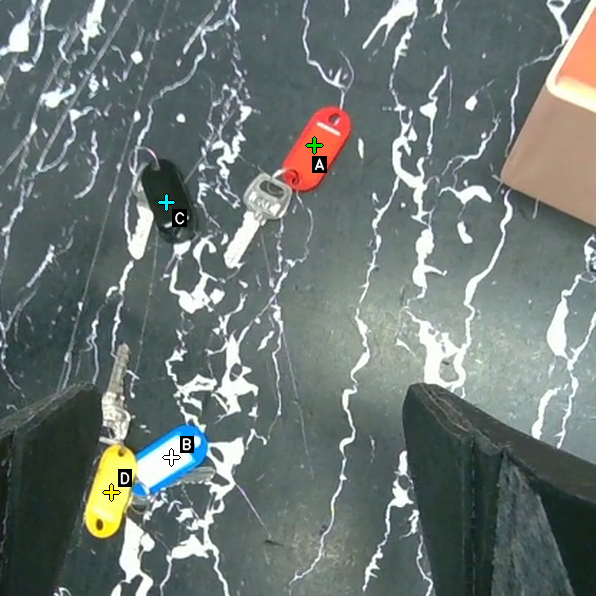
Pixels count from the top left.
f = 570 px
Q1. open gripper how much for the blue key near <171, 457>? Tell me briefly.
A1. The blue key near <171, 457>: about 2.2 cm.

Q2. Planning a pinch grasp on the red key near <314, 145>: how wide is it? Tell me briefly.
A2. The red key near <314, 145>: about 2.2 cm.

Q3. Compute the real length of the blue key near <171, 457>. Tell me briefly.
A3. Estimated 4.3 cm.

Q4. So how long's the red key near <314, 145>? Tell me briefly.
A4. Around 4.8 cm long.

